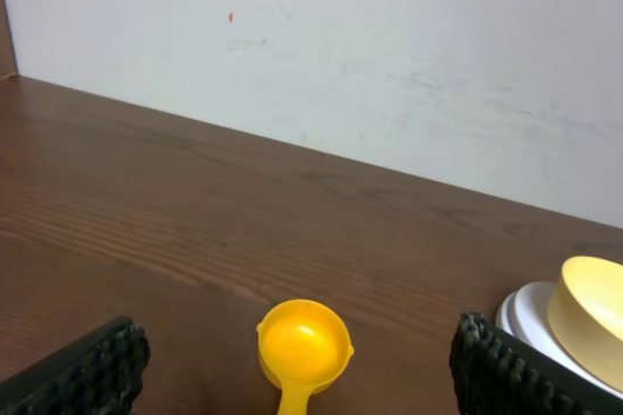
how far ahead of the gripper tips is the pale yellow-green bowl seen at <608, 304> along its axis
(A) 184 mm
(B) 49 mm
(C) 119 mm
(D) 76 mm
(A)
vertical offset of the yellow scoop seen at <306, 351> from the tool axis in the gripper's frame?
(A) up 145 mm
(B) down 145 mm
(B)
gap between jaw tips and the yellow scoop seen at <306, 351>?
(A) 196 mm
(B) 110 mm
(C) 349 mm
(A)
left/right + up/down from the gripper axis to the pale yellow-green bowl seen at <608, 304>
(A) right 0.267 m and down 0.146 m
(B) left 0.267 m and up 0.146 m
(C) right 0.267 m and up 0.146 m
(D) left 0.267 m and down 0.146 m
(A)
